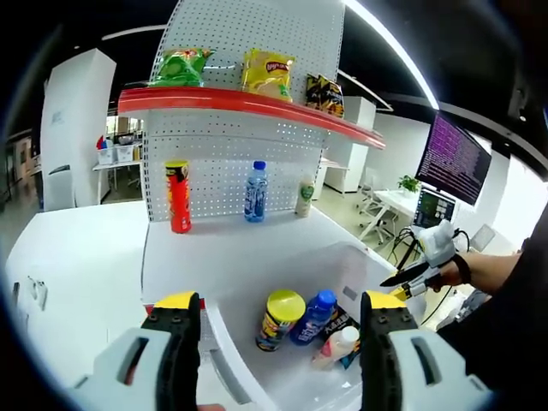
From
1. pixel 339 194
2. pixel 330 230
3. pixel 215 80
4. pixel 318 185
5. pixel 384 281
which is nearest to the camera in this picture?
pixel 384 281

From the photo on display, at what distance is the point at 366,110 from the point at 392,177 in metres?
1.97

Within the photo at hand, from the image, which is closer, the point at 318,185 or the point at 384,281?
the point at 384,281

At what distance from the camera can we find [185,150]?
49.7 cm

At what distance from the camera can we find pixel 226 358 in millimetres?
167

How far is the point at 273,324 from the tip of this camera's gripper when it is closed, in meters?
0.23

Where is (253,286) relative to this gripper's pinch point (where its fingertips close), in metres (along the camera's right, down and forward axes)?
(-0.047, 0.102, 0.201)

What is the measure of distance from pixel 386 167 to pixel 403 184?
2.39 m

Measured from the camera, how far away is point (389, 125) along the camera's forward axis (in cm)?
410.5

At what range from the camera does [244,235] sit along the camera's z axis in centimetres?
55.1

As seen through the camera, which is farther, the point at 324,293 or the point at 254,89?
the point at 254,89

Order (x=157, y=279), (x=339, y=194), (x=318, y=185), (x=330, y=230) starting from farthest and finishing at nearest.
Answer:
1. (x=339, y=194)
2. (x=318, y=185)
3. (x=330, y=230)
4. (x=157, y=279)

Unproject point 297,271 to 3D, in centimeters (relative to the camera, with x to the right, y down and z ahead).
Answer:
(4.1, 14.4, 39.7)

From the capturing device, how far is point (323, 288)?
472mm

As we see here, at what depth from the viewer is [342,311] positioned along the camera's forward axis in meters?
0.45

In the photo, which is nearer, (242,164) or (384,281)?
(384,281)

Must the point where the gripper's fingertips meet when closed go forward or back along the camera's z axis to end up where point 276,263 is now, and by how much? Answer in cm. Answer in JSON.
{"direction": "forward", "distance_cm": 23.9}

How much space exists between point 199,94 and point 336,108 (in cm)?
50.1

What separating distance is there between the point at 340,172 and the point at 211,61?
14.146 ft

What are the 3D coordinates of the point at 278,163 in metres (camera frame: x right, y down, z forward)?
(-0.003, -0.171, 0.687)

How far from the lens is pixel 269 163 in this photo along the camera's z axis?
667 millimetres

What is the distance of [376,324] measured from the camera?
63mm

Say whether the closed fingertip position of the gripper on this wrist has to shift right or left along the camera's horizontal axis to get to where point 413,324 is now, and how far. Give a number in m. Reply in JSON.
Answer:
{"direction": "right", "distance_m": 0.067}

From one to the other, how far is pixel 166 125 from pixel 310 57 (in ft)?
1.94

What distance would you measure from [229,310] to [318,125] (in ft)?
1.35

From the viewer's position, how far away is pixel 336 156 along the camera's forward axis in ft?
14.37

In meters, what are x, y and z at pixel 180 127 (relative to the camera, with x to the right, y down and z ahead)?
(-0.306, -0.250, 0.456)
